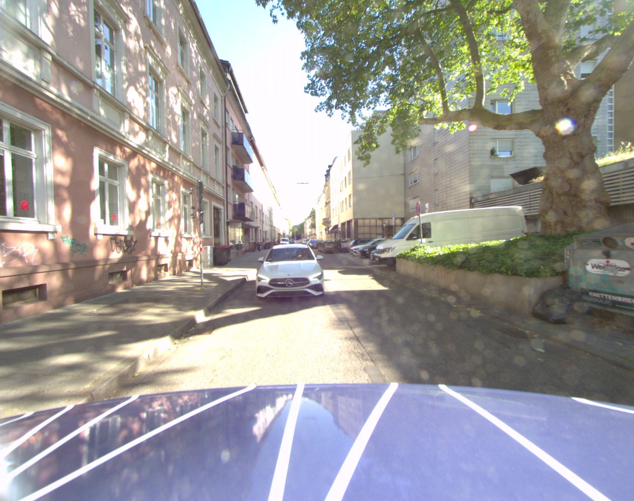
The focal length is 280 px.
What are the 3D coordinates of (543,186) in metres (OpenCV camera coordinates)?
(6.99, -1.99, 8.98)

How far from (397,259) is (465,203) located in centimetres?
1238

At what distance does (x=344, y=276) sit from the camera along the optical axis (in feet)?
40.3

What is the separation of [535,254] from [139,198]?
1091 cm

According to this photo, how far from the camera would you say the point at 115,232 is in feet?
24.1

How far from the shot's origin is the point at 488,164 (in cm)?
2040

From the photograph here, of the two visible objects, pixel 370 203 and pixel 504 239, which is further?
pixel 370 203

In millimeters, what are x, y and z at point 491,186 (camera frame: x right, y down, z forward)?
(12408, -4598, 20491)

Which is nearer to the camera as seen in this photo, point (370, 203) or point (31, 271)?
point (31, 271)

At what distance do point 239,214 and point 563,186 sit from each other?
17990 mm

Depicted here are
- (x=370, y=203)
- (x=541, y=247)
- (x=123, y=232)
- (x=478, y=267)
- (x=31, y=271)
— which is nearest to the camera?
(x=31, y=271)

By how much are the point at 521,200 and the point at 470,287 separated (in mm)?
12505

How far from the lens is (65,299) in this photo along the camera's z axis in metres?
5.43

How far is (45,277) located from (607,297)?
9674 millimetres

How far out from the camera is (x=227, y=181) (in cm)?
1881

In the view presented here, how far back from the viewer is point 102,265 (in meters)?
6.52

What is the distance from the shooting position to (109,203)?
24.2 feet

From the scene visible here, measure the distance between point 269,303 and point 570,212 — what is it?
9.12 metres

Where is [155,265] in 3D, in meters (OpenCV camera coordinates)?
(-5.52, 0.51, 9.08)

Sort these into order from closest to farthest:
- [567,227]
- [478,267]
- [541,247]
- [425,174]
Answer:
1. [478,267]
2. [541,247]
3. [567,227]
4. [425,174]

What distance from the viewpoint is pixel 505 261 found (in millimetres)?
6817

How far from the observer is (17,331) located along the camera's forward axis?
430cm

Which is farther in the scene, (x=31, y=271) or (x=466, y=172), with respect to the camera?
(x=466, y=172)
